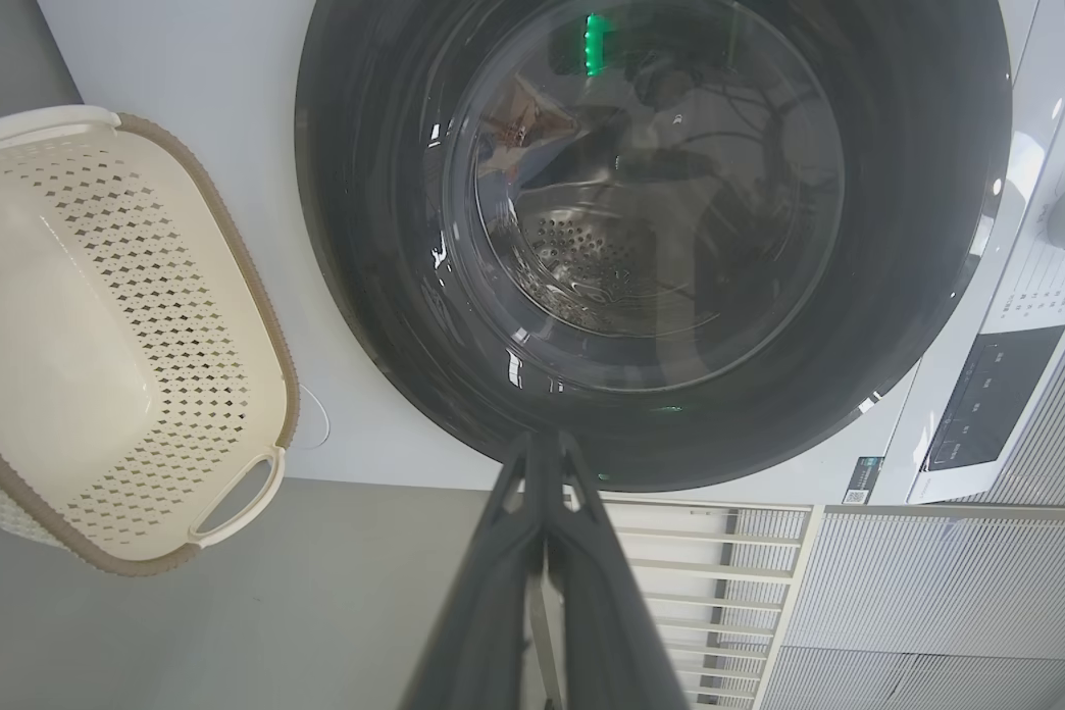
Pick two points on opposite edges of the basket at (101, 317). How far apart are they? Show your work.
True span ≈ 26.9 cm
Opposite edges: (101, 109), (101, 567)
Span in the image = 567 − 109 = 458 px
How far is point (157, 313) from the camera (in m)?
0.408
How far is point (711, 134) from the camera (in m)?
0.333
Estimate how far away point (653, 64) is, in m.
0.317
